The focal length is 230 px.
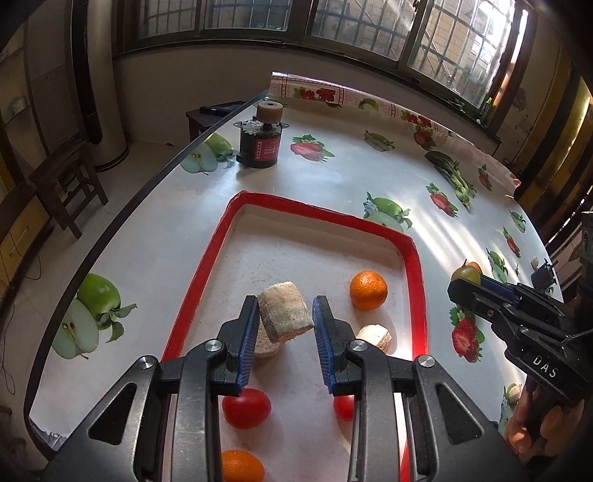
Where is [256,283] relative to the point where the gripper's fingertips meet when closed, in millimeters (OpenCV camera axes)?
(-26, 2, 74)

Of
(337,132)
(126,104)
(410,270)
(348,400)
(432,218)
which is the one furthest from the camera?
(126,104)

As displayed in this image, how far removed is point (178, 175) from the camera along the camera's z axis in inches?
9.89

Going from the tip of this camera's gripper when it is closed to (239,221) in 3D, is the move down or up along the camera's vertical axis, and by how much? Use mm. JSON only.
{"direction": "up", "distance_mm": 58}

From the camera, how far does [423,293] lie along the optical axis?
0.191 m

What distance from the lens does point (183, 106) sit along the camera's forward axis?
1.286 metres

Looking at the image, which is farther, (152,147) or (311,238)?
(152,147)

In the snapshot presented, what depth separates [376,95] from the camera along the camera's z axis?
3.243ft

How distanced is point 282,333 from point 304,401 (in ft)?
0.307

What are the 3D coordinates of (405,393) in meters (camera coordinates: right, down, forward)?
(0.045, 0.056, 0.063)

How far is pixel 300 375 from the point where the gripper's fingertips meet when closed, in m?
0.078

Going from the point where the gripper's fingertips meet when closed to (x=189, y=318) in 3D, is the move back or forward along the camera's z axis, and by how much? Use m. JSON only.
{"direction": "forward", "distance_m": 0.030}

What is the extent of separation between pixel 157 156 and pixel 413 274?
6.038ft

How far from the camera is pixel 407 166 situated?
40.4cm

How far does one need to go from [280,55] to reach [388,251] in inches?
49.75

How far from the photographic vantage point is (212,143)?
297mm

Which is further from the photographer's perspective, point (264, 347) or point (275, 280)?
point (275, 280)

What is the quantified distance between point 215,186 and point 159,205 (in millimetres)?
79

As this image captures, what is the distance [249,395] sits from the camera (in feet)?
0.416

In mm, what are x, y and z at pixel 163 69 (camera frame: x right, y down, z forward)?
(-826, -1186, 1053)

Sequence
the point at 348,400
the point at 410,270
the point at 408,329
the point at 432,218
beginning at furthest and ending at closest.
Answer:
1. the point at 432,218
2. the point at 410,270
3. the point at 408,329
4. the point at 348,400

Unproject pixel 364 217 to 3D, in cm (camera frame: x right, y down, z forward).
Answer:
(10.5, -3.4, 28.5)

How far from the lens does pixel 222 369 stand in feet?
0.233

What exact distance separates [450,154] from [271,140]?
0.540m

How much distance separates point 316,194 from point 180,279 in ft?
0.649

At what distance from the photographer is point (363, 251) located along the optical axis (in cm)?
24.5

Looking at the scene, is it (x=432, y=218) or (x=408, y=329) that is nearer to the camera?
(x=408, y=329)
